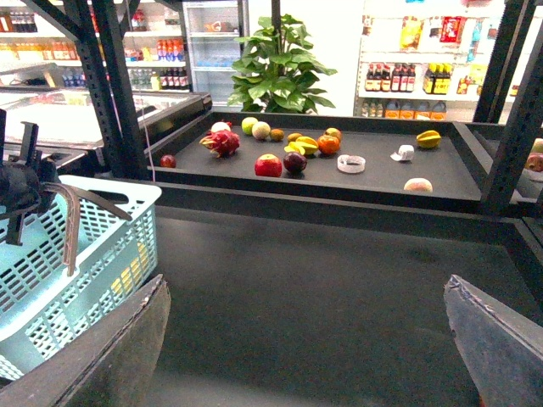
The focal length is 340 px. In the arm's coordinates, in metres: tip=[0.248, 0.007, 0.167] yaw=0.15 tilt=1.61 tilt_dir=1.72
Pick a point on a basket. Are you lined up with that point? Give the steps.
Basket: at (47, 307)
Where the gripper would land if lowered vertically: below the picture
Error right in the picture ≈ -0.294 m
Error up in the picture ≈ 0.230 m
Picture right, in the arm's axes = (cos(yaw), sin(yaw)) = (cos(0.15), sin(0.15)) = (0.989, 0.149)
Picture up, in the arm's axes = (-sin(yaw), cos(yaw)) = (-0.149, 0.989)
Move = error right · picture right + error up · picture up = -0.294 · (0.989, 0.149) + 0.230 · (-0.149, 0.989) = (-0.325, 0.184) m
Target = tip + move = (0.248, 0.007) + (-0.325, 0.184) = (-0.077, 0.191) m
Length of the move = √((-0.325)² + 0.184²) = 0.373 m
Lined up (within 0.02 m)? 0.373 ≥ 0.02, so no
